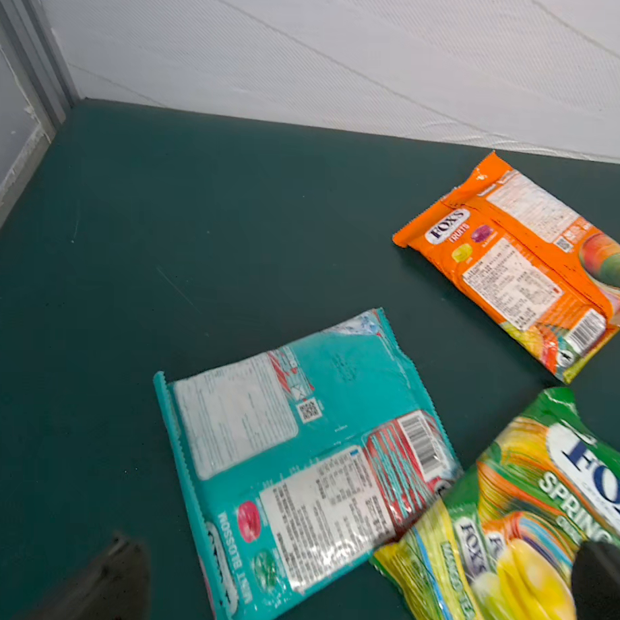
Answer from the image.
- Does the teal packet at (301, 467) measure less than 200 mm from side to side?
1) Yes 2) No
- 1)
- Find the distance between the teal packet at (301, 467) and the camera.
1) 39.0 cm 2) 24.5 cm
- 2)
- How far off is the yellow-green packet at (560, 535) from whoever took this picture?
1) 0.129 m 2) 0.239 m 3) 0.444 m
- 2)
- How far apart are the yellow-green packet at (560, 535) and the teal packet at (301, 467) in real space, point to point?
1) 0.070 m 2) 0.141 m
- 2)
